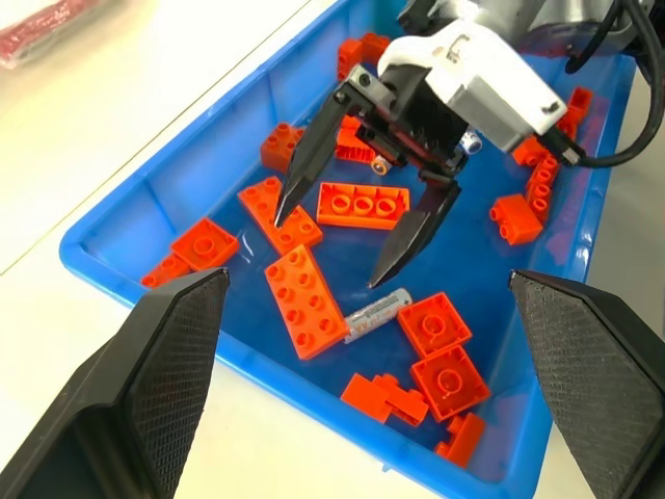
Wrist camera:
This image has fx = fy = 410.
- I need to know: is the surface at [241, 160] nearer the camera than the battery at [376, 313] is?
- No.
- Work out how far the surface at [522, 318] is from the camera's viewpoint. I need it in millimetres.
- 97 mm.
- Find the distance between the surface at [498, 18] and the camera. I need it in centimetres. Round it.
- 19 cm.
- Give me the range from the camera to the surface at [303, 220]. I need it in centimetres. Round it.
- 26 cm.
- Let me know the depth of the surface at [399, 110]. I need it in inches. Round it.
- 7 in.
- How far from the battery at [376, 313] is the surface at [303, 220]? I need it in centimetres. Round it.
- 8 cm.
